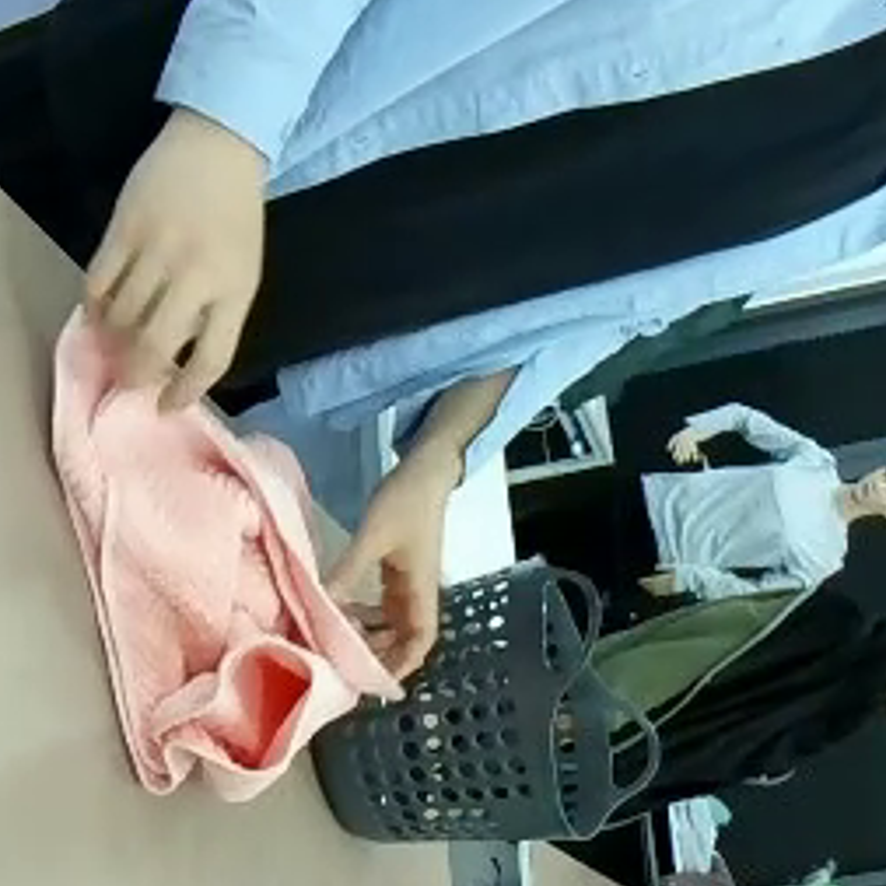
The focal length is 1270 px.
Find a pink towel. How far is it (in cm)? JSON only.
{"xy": [232, 660], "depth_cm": 74.9}
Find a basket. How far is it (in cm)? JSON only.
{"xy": [488, 751], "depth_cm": 94.6}
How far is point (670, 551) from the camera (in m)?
3.38
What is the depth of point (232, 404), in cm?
97.1
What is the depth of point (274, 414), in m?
1.01
